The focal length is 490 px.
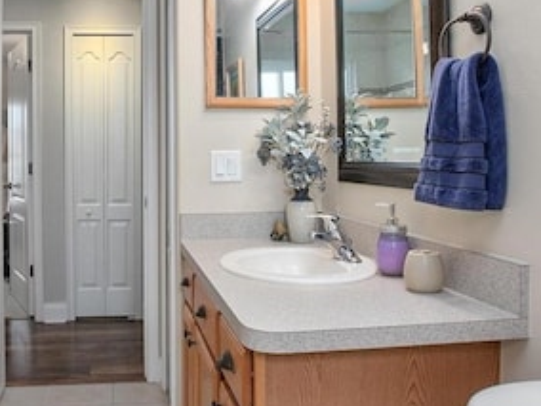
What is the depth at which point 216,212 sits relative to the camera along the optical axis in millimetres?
1947

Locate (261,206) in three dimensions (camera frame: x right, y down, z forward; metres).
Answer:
(-0.05, 0.01, 2.01)

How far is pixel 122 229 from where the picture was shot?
11.6ft

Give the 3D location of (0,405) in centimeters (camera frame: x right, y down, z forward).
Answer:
(-134, 100, 229)

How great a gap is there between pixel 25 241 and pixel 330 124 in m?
2.57

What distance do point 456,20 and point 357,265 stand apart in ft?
2.29

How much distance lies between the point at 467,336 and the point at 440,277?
206 millimetres

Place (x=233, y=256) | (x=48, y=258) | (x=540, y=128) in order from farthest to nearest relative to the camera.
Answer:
(x=48, y=258)
(x=233, y=256)
(x=540, y=128)

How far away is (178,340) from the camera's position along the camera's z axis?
80.4 inches

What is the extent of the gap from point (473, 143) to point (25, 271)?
3.28m

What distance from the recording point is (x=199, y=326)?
1.55 m

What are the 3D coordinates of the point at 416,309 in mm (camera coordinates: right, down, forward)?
(296, 223, 1152)

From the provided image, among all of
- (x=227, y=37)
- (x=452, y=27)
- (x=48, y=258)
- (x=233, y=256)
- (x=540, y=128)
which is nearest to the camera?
(x=540, y=128)

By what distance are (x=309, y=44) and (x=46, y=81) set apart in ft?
7.18

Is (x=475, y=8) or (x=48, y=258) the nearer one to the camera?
(x=475, y=8)

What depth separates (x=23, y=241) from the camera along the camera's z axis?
3426mm

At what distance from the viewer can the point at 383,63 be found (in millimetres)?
1612

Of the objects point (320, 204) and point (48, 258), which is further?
point (48, 258)

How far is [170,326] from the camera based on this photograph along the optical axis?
7.19ft

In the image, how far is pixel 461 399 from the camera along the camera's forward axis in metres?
1.14

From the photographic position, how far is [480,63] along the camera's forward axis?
118 cm

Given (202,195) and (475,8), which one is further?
(202,195)

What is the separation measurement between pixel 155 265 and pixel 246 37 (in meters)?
1.25
